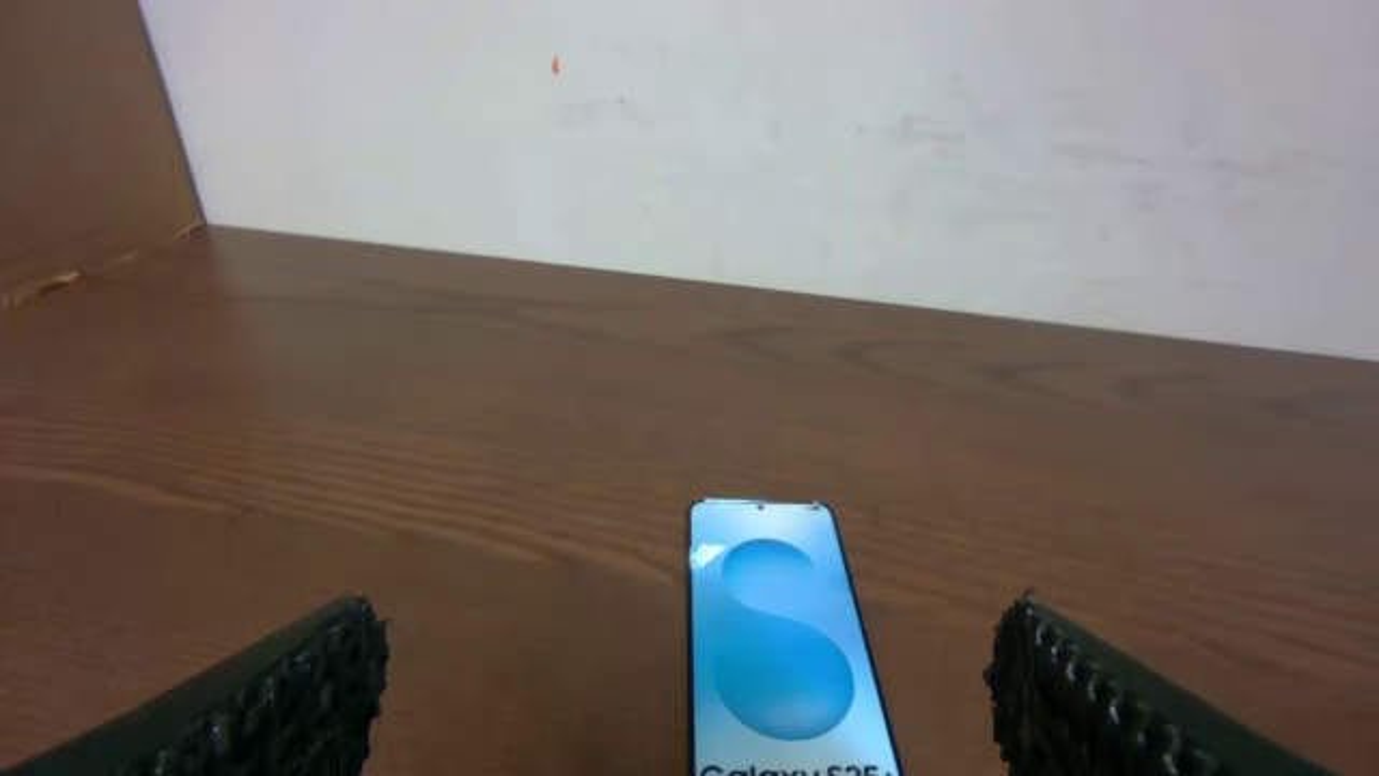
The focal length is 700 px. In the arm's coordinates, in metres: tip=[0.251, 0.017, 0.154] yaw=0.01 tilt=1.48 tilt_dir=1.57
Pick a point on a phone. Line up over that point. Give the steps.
Phone: pixel (787, 708)
Spot straight below the gripper: below the picture
Error right in the picture ≈ 0.048 m
Error up in the picture ≈ 0.101 m
Picture right, in the arm's axes = (cos(yaw), sin(yaw)) = (cos(0.01), sin(0.01)) = (1.000, 0.010)
Picture up, in the arm's axes = (-sin(yaw), cos(yaw)) = (-0.010, 1.000)
Move = error right × picture right + error up × picture up = 0.048 × (1.000, 0.010) + 0.101 × (-0.010, 1.000) = (0.047, 0.101) m
New position = tip + move = (0.251, 0.017) + (0.047, 0.101) = (0.298, 0.118) m
Length of the move = √(0.047² + 0.101²) = 0.111 m
Lined up already (within 0.02 m)? 0.111 ≥ 0.02, so no
